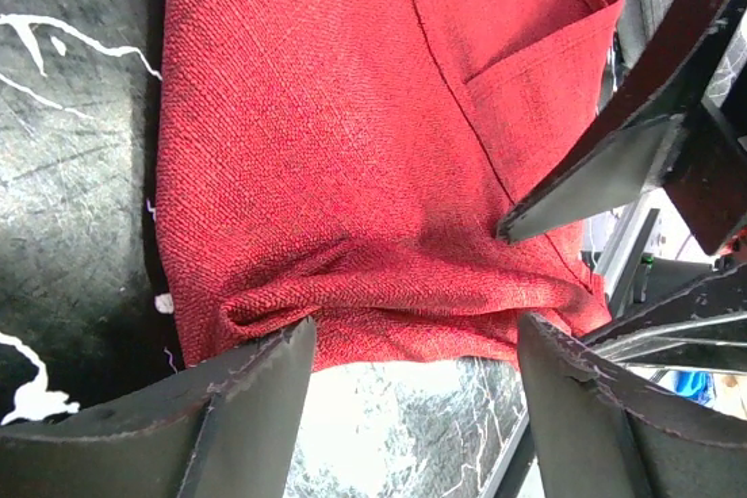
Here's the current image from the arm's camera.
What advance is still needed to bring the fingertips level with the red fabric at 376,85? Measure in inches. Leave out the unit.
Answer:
2.5
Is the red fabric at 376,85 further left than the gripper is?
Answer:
yes
